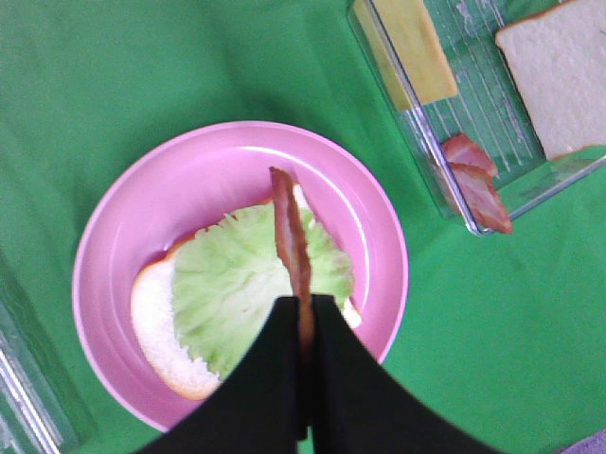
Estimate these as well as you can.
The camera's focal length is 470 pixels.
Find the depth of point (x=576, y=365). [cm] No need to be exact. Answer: About 39 cm.
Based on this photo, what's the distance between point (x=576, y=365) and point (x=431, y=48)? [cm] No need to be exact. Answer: About 30 cm.
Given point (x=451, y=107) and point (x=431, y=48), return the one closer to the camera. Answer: Point (x=431, y=48).
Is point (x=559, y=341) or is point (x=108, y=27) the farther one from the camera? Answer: Point (x=559, y=341).
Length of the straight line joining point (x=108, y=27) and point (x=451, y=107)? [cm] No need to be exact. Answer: About 24 cm.
